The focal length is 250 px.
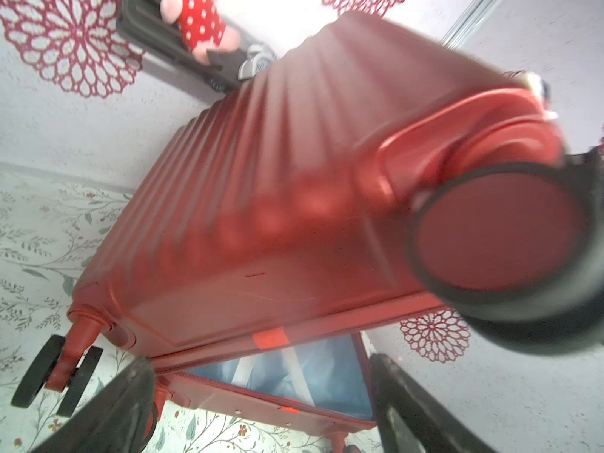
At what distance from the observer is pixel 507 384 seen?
65.6 centimetres

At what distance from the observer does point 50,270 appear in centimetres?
35.8

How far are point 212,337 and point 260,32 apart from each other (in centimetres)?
55.9

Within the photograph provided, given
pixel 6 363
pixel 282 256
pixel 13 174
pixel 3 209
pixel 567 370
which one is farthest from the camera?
pixel 567 370

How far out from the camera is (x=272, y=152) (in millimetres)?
186

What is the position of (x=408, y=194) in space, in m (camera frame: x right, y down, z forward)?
(0.053, -0.015, 0.137)

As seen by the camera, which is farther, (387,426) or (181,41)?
(181,41)

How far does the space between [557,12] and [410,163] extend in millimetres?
850

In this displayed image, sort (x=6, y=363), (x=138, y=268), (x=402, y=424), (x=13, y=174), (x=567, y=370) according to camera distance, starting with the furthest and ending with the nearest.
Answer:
1. (x=567, y=370)
2. (x=13, y=174)
3. (x=6, y=363)
4. (x=138, y=268)
5. (x=402, y=424)

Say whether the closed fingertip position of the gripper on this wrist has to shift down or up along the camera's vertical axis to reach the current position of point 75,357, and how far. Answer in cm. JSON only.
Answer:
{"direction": "down", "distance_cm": 6.7}

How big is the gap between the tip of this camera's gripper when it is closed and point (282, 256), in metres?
0.071

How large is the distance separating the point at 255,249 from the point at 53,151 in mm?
602

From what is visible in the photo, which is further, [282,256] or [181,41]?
[181,41]

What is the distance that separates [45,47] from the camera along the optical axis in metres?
0.366

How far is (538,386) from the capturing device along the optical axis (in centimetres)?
62.6

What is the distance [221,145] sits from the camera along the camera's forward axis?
0.258 m

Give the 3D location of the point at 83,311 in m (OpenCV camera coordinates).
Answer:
(-0.210, 0.077, 0.217)

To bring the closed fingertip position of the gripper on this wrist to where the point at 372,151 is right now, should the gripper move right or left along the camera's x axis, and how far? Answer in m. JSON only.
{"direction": "right", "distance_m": 0.048}

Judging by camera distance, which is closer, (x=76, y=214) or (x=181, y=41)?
(x=181, y=41)

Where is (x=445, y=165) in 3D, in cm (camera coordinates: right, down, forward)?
(7.0, -2.9, 13.6)

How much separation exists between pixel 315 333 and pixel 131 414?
5.61 inches

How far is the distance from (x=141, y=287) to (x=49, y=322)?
0.278 m

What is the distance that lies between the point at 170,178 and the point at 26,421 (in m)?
0.315

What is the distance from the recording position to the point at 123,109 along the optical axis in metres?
0.485

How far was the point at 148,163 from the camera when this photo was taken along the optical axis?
0.585m

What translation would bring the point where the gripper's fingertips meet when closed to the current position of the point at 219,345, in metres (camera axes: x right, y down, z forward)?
(-0.065, 0.053, 0.132)

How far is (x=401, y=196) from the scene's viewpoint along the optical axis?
137 millimetres
